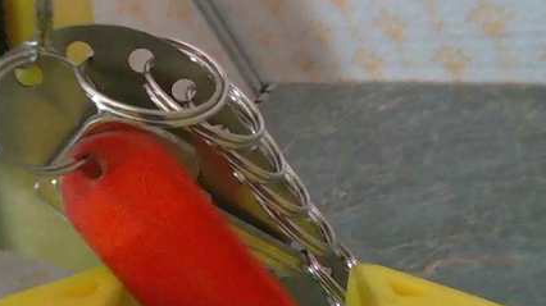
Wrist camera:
Prompt: In camera terms, does the TCP go up or down to point at the red-headed key at column 174, row 263?
A: down B: up
Response: B: up

Prompt: What is the lateral distance, with direction, from the gripper tips to the red-headed key at column 174, row 263, in cm? Roughly is fine.
Response: left: 1 cm

Prompt: From where this photo was taken, how far away is the red-headed key at column 174, row 263?
A: 4 cm B: 2 cm C: 1 cm D: 7 cm
Response: D: 7 cm

